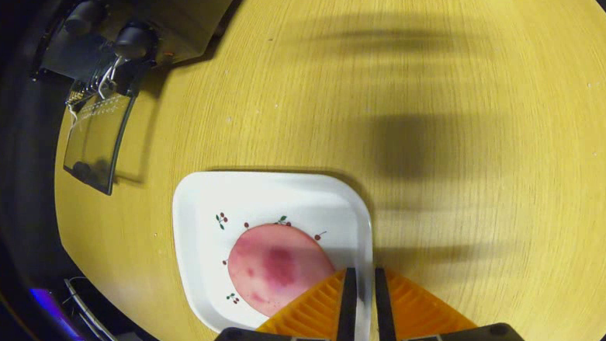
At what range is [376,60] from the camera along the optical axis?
0.497 ft

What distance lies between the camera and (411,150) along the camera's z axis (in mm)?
139

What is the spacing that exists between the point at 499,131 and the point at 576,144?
64mm

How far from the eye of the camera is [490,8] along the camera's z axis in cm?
11.7

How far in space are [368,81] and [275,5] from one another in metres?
0.141

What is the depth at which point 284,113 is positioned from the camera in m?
0.175

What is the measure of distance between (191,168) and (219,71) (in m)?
0.101

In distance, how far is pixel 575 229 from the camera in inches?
3.47

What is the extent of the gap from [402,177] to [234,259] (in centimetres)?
12.9

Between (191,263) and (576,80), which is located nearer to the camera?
(576,80)

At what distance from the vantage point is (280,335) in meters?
0.071

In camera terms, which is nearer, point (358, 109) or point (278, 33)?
point (358, 109)

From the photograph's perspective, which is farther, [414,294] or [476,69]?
[476,69]

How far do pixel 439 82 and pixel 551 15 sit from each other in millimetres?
151

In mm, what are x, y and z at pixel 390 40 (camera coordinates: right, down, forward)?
(55, -106, 148)

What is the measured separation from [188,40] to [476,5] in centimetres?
23.6

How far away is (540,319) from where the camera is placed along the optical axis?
89 mm

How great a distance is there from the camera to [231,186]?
0.573 feet

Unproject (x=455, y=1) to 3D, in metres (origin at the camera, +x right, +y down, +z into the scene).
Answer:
(0.106, -0.155, 0.129)

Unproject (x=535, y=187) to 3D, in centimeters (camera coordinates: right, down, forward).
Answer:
(13.7, 1.3, 10.5)

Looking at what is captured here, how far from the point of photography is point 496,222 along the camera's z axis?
0.378ft
